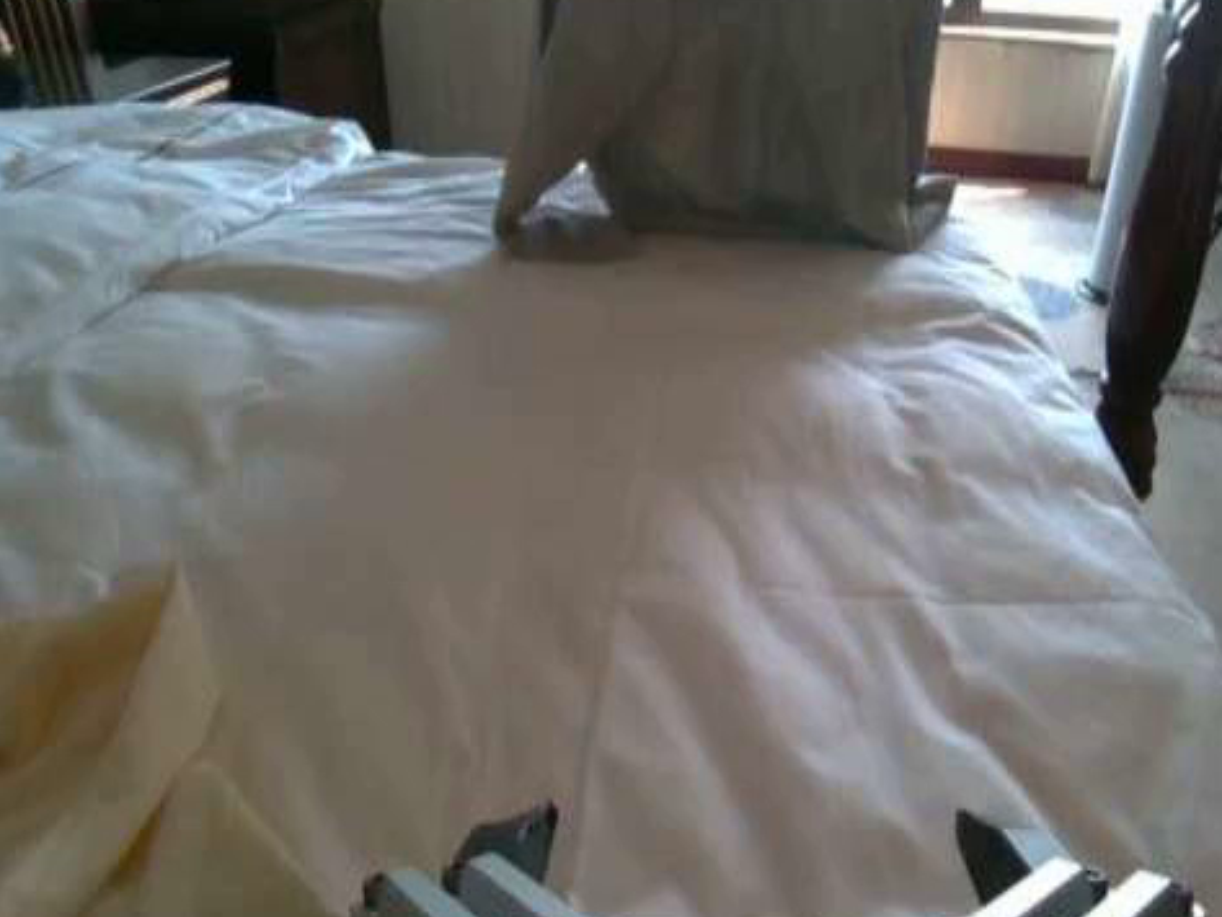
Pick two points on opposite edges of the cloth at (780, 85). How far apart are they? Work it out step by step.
Real span ≈ 51.6 cm
Edges: (533, 85), (931, 85)
Span in pixels = 931 - 533 = 398 px
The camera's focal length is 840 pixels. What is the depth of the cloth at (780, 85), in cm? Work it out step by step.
Distance from the camera = focal length × real span / span in pixels = 840 × 51.6 / 398 = 108.9 cm
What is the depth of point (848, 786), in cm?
46.4
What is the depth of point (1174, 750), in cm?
49.5
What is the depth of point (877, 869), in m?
0.427
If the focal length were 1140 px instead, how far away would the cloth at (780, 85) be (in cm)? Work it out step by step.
Distance from the camera = focal length × real span / span in pixels = 1140 × 51.6 / 398 = 147.8 cm
